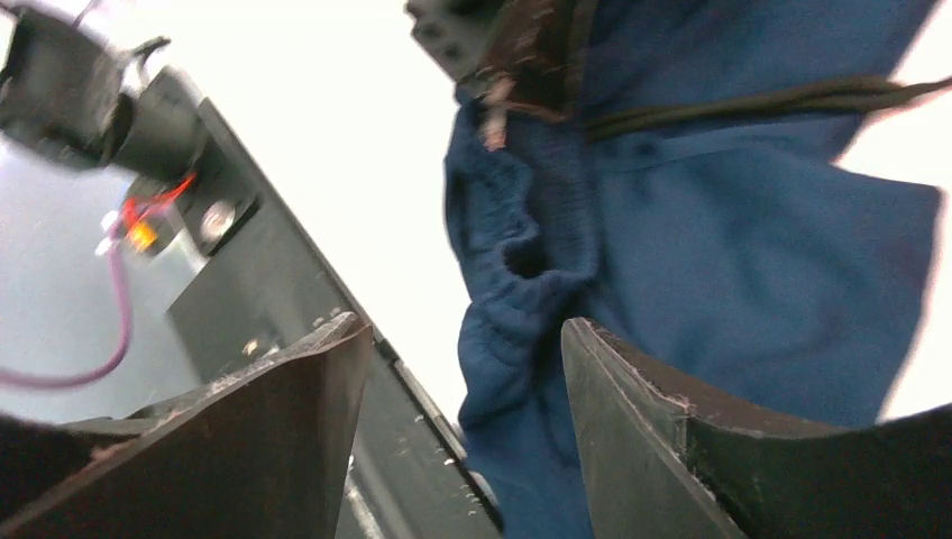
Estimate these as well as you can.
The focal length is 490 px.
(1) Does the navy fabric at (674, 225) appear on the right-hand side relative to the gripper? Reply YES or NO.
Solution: YES.
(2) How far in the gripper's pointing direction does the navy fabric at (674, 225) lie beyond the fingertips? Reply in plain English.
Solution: Measured along the approach axis, the fingertips are short of the navy fabric at (674, 225) by 9.0 cm.
